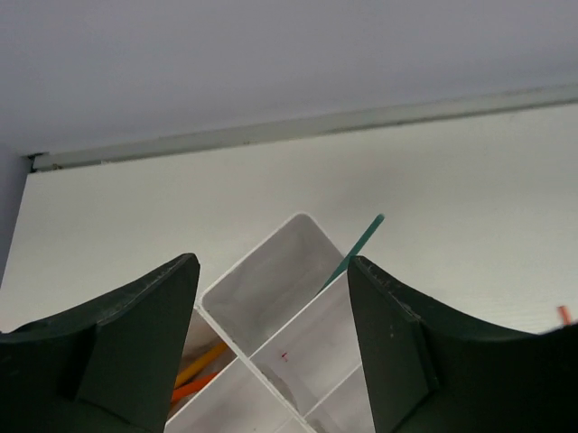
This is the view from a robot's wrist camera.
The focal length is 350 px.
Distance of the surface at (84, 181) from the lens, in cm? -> 45.2
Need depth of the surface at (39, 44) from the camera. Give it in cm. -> 33.0
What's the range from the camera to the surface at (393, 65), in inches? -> 14.2
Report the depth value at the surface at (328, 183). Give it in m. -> 0.394
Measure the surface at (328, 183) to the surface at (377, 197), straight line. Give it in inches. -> 2.2
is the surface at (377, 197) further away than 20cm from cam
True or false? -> true
